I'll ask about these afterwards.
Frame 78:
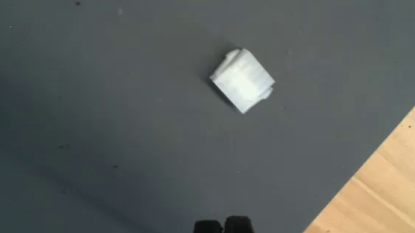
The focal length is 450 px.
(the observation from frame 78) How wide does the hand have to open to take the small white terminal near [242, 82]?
Around 30mm.
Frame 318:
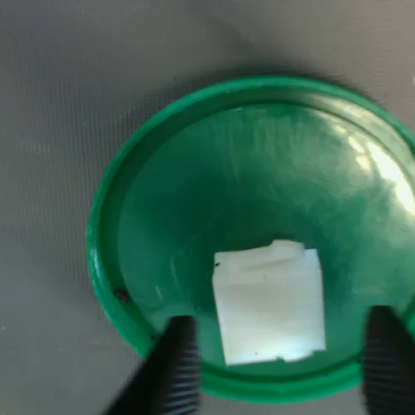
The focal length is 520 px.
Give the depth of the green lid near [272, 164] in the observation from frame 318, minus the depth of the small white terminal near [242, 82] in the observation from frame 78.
-113mm.
